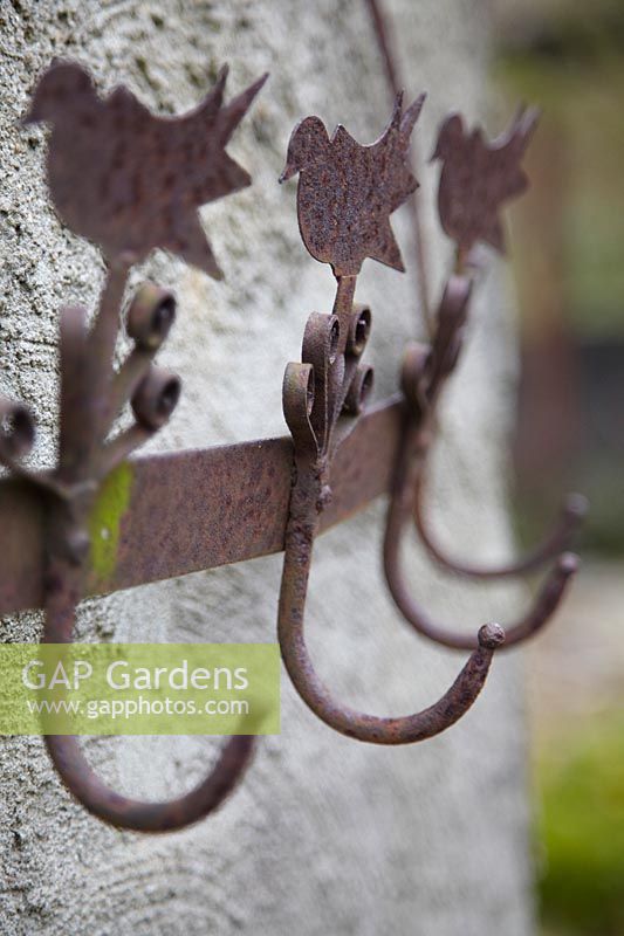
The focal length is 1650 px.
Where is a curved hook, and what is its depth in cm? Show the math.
Pixel: (309, 496)
Edges: (309, 321), (383, 742)
Size in the image = sqrt((383 - 309)^2 + (742 - 321)^2) = 427 px
True size: about 13.0 cm
Distance = focal length * true size / size in the image = 1650 * 13.0 / 427 = 50.2 cm
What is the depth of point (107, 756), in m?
0.571
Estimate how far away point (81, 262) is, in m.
0.544
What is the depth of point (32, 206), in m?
0.518
